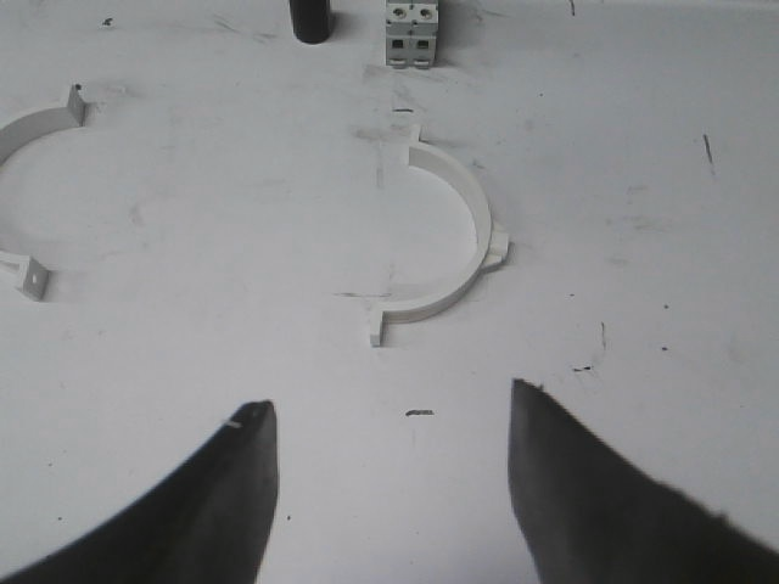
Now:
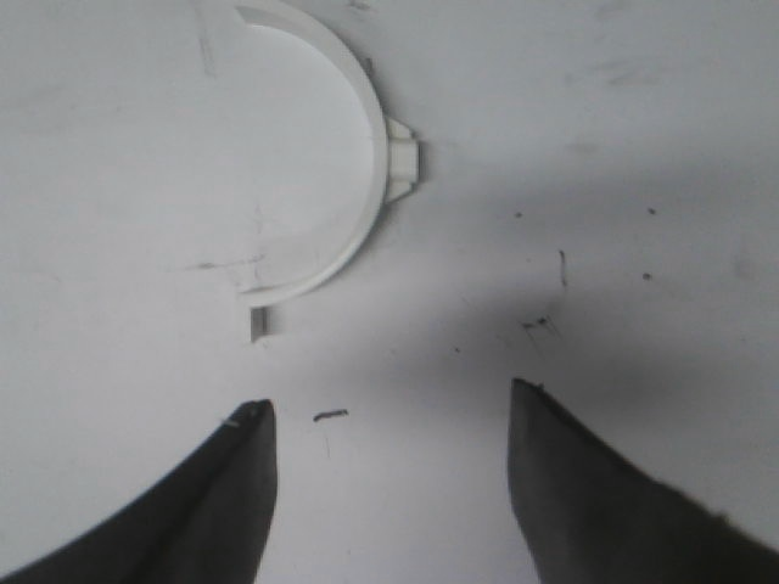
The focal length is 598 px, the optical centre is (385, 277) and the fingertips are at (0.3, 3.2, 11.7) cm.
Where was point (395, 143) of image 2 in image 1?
[495, 232]
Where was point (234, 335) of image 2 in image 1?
[359, 343]
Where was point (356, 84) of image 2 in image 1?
[471, 203]
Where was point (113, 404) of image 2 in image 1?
[259, 379]
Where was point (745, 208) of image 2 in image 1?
[733, 315]
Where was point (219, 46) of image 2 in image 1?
[388, 174]
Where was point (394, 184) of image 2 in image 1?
[490, 256]
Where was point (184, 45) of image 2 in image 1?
[366, 170]
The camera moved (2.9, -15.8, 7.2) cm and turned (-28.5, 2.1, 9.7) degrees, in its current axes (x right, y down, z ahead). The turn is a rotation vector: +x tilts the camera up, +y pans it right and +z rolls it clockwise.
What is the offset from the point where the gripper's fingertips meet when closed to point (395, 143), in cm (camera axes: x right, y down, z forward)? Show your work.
Same point in image 1: (495, 232)
Lens distortion: small
Without the rotation = (495, 232) rotated by (28.5, -2.1, -9.7) degrees = (452, -127)
Parallax in y = -127 - 143 = -270 px
Pixels from centre = -127 - 277 = -404 px
Depth = (focal length × move down - pixels from centre × move ahead) / parallax = (598 × (-15.8) - (-404) × 7.2) / (-270) = (-9448.4 - (-2908.8)) / (-270) = -6539.6 / (-270) = 24.2 cm
Right of the camera = (x - centre x) × depth / focal length = (395 - 385) × 24.2 / 598 = 0.4 cm
Down from the camera = (y - centre y) × depth / focal length = (143 - 277) × 24.2 / 598 = -5.4 cm
From the fingertips = (right, down, depth) - fingertips = (0.4, -5.4, 24.2) - (0.3, 3.2, 11.7) = (0.1, -8.6, 12.5) cm
If I closed now, would that point be between the fingertips? no
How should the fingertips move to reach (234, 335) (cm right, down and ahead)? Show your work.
Same point in image 1: (359, 343)
Lens distortion: small
Without the rotation = (359, 343) rotated by (28.5, -2.1, -9.7) degrees = (319, 40)
Parallax in y = 40 - 335 = -295 px
Pixels from centre = 40 - 277 = -237 px
Depth = (focal length × move down - pixels from centre × move ahead) / parallax = (598 × (-15.8) - (-237) × 7.2) / (-295) = (-9448.4 - (-1706.4)) / (-295) = -7742 / (-295) = 26.2 cm
Right of the camera = (x - centre x) × depth / focal length = (234 - 385) × 26.2 / 598 = -6.6 cm
Down from the camera = (y - centre y) × depth / focal length = (335 - 277) × 26.2 / 598 = 2.5 cm
From the fingertips = (right, down, depth) - fingertips = (-6.6, 2.5, 26.2) - (0.3, 3.2, 11.7) = (-6.9, -0.7, 14.5) cm
If I closed now, would that point be between the fingertips? no
